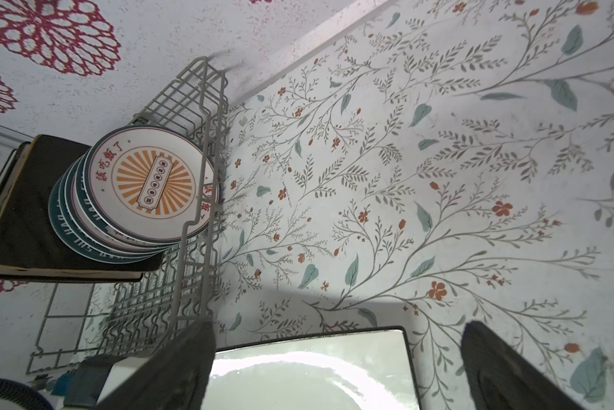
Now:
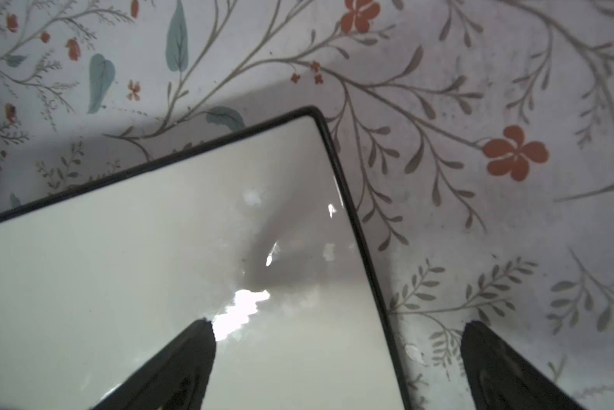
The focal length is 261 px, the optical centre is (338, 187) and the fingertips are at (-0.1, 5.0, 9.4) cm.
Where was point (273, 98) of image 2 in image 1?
[393, 313]
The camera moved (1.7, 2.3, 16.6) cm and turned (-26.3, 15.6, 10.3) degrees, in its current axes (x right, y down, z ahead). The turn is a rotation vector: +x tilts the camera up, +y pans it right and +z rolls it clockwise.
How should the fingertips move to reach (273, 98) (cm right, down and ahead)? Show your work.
Same point in image 1: (393, 313)
Lens distortion: small, but non-square pixels can throw off triangulation
Depth by eye ≈ 11.6 cm
Right of the camera ≈ -2.9 cm
Down from the camera ≈ -3.7 cm
Offset = (right, down, depth) - fingertips = (-2.9, -3.7, 11.6) - (-0.1, 5.0, 9.4) = (-2.8, -8.7, 2.2) cm
If I closed now, would that point be between the fingertips? no
